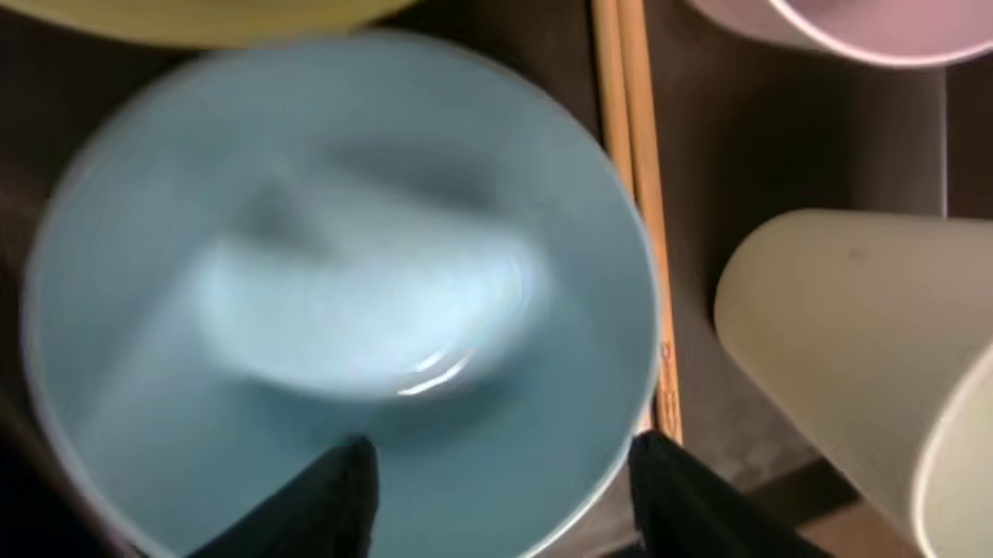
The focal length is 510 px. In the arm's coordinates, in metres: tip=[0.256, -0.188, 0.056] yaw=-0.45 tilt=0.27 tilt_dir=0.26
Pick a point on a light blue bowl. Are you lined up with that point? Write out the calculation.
Light blue bowl: at (342, 295)
Where the gripper would land: (455, 334)
Offset right in the image: about -0.032 m
Offset up in the image: about 0.014 m
Image right, in the arm's axes = (cos(yaw), sin(yaw)) = (cos(-0.45), sin(-0.45)) = (0.900, -0.435)
Image up, in the arm's axes = (-sin(yaw), cos(yaw)) = (0.435, 0.900)
Move = offset right * image right + offset up * image up = -0.032 * (0.900, -0.435) + 0.014 * (0.435, 0.900) = (-0.023, 0.027) m
New position = tip + move = (0.256, -0.188) + (-0.023, 0.027) = (0.233, -0.161) m
Distance to move = sqrt((-0.023)^2 + 0.027^2) = 0.035 m
Lined up (within 0.02 m)? 0.035 >= 0.02, so no
